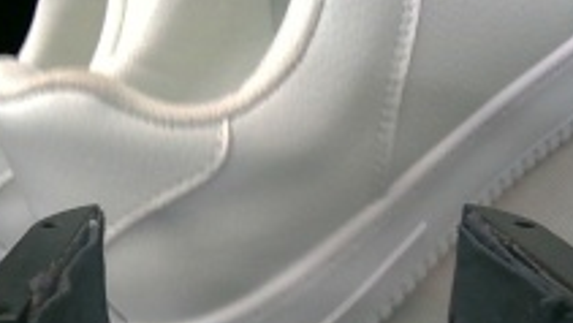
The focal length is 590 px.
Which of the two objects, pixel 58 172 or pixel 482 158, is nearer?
pixel 58 172

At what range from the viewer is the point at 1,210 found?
182 millimetres

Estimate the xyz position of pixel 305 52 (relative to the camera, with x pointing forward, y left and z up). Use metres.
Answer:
(0.147, -0.004, 0.026)

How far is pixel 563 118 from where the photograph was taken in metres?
0.194

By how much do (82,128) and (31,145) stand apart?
0.018 meters

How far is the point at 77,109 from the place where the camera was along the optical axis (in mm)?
144

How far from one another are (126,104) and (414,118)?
76 millimetres

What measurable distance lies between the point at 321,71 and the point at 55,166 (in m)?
0.074

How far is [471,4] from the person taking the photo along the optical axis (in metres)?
0.165

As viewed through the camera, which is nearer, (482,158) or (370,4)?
(370,4)

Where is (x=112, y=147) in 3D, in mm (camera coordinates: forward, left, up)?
(147, 44, 3)

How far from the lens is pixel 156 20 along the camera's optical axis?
0.622ft

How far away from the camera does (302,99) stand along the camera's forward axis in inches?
5.81

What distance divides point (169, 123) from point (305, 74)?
35 mm

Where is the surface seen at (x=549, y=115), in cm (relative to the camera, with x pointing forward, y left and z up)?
(18.9, -7.9, 1.4)

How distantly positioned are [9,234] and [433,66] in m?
0.140

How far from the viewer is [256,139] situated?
0.147m

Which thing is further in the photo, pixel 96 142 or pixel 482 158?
pixel 482 158

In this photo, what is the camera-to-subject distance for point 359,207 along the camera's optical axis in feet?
0.536

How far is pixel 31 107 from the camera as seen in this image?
14.7 centimetres
